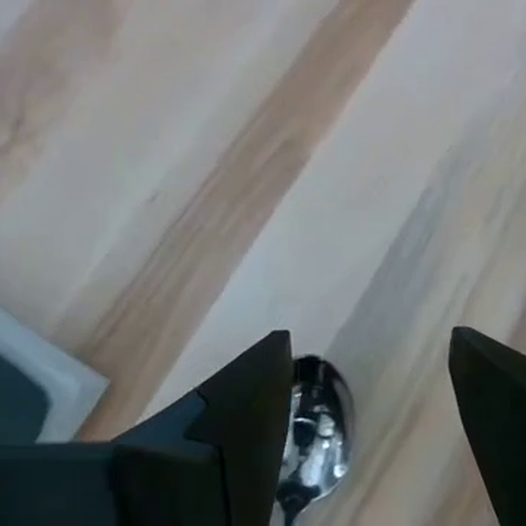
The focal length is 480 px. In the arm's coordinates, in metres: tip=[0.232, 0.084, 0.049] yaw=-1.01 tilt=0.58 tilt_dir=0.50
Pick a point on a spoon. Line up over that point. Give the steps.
Spoon: pixel (317, 446)
Spot straight below the gripper: (349, 360)
Offset right in the picture ~ -0.011 m
Offset up in the picture ~ -0.027 m
Picture right, in the arm's axes = (cos(yaw), sin(yaw)) = (cos(-1.01), sin(-1.01)) = (0.532, -0.847)
Picture up, in the arm's axes = (-sin(yaw), cos(yaw)) = (0.847, 0.532)
Move = offset right * picture right + offset up * picture up = -0.011 * (0.532, -0.847) + (-0.027) * (0.847, 0.532) = (-0.029, -0.005) m
Target = tip + move = (0.232, 0.084) + (-0.029, -0.005) = (0.203, 0.079) m
Distance to move = sqrt((-0.029)**2 + (-0.005)**2) = 0.029 m
Lined up before moving (within 0.02 m)? 0.029 >= 0.02, so no
